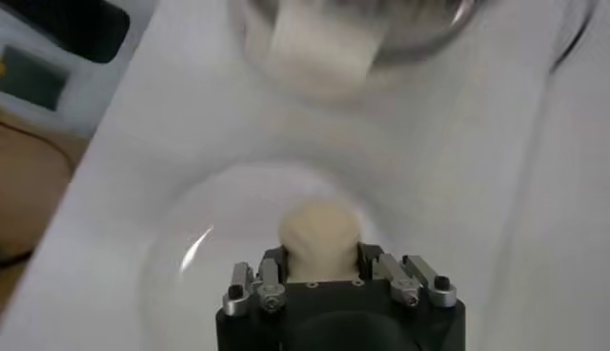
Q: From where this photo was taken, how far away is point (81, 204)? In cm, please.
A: Approx. 36.3 cm
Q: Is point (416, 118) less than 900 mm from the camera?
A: Yes
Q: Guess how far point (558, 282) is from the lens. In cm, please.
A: Approx. 48.2 cm
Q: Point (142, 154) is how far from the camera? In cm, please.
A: Approx. 38.0 cm
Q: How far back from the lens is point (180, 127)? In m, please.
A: Approx. 0.392 m
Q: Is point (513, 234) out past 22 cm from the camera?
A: Yes
